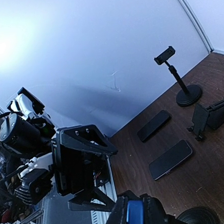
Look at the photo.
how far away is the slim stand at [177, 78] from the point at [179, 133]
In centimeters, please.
Approximately 20.2 centimeters
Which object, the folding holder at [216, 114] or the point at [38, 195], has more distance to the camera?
The folding holder at [216, 114]
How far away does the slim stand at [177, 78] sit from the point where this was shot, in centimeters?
Approximately 58.2 centimeters
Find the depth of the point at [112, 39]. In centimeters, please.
Approximately 70.0 centimeters
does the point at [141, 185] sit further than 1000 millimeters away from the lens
No
